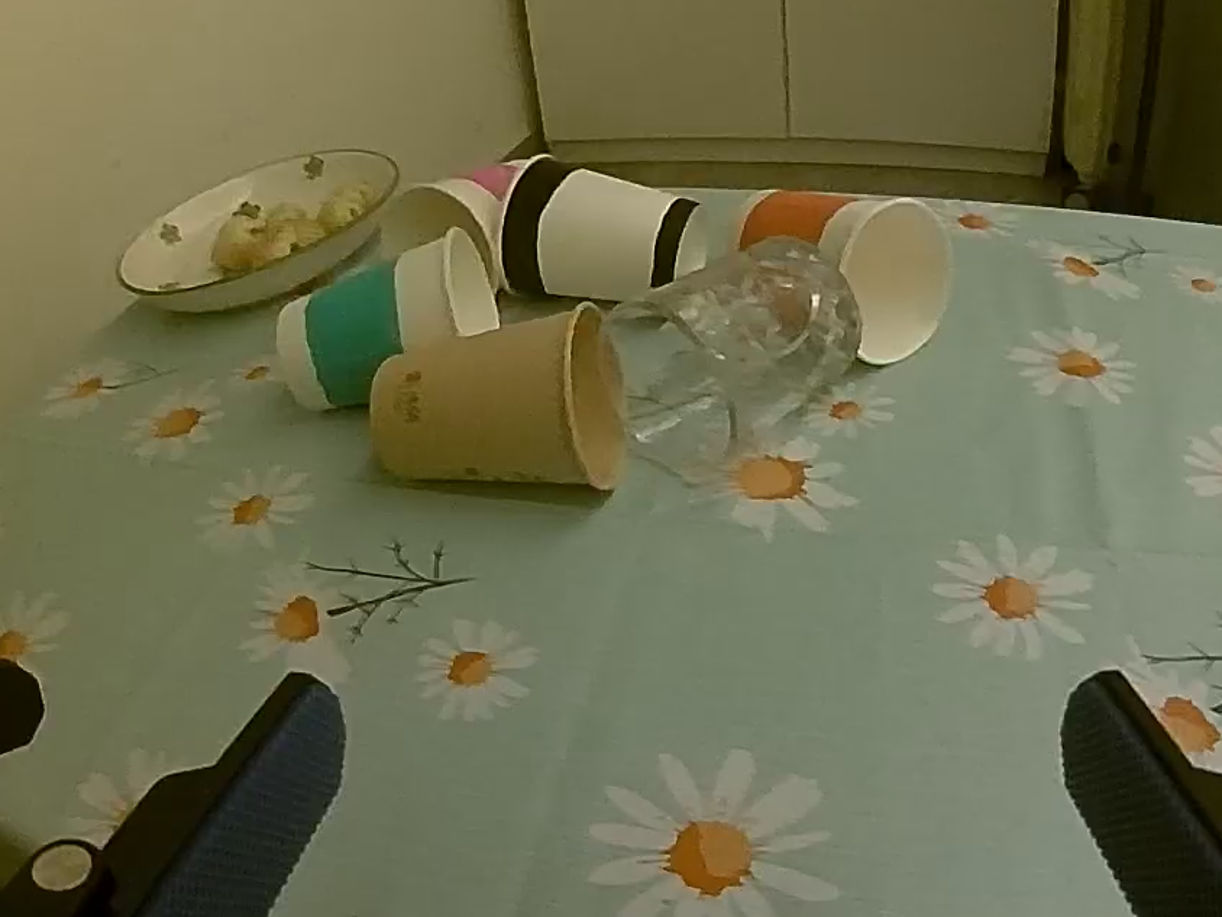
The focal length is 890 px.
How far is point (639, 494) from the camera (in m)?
0.341
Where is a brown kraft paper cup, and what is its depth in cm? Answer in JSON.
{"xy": [524, 402], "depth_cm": 30.7}
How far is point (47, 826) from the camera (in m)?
0.225
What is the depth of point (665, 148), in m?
1.717
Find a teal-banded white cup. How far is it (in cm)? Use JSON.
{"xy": [435, 290], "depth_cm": 35.2}
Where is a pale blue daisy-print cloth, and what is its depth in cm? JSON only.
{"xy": [701, 853], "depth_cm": 22.4}
